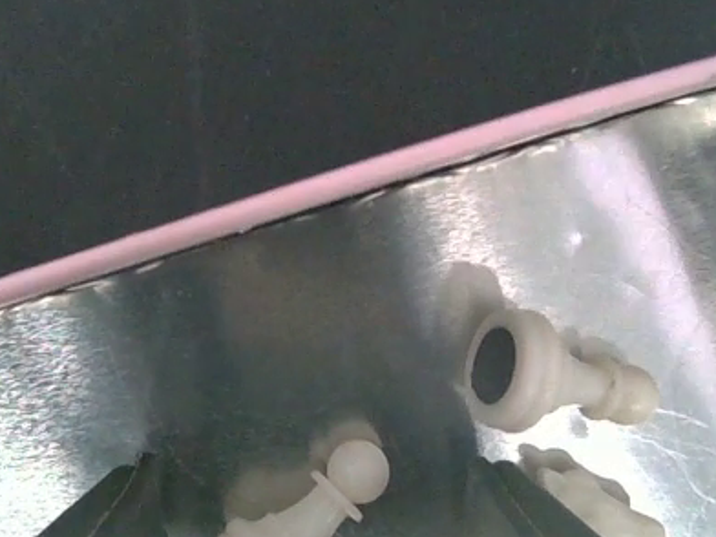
Prompt: What's the z-distance of the cream-white pawn near [298, 530] from the camera?
Response: About 9.7 cm.

Prompt: how far apart the cream-white pawn near [298, 530] and the point at [435, 172]
Response: About 5.3 cm.

Prompt: which of the point at [563, 519] and the pink perforated tray near [265, 205] does the camera see from farther away
Response: The pink perforated tray near [265, 205].

Prompt: Q: distance between the pink perforated tray near [265, 205] and the point at [563, 519]?
Response: About 5.5 cm.

Prompt: What's the spatial distance between the point at [499, 477] and the point at [114, 428]?
Response: About 5.3 cm.

Prompt: At what distance from the camera does the point at [499, 477] appear?
Response: About 8.6 cm.

